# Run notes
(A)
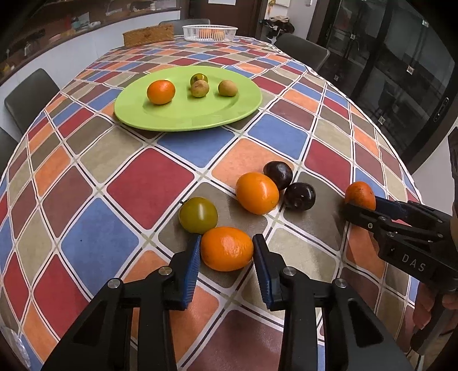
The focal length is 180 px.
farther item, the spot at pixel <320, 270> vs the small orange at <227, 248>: spot at pixel <320, 270>
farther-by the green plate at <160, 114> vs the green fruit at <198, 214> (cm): 8.4
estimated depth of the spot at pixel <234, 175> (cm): 16.6
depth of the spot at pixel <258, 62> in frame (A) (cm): 39.4
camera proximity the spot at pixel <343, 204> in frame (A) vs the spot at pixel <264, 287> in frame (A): spot at pixel <264, 287> in frame (A)
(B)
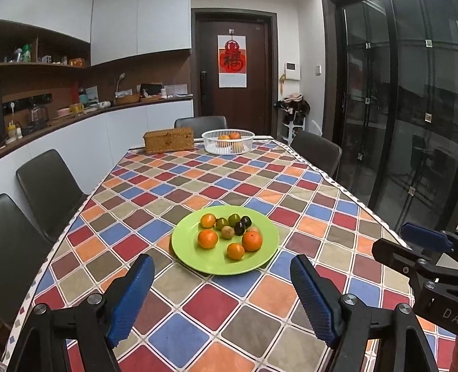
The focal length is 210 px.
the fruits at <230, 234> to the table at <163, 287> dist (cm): 17.1
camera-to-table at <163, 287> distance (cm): 32.1
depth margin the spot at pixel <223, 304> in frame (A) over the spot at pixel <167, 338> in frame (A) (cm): 6.5
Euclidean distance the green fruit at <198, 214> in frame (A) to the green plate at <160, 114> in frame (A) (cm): 16.0
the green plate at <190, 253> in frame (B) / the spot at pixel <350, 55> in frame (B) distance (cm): 209.9
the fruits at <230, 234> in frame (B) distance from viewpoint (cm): 42.2
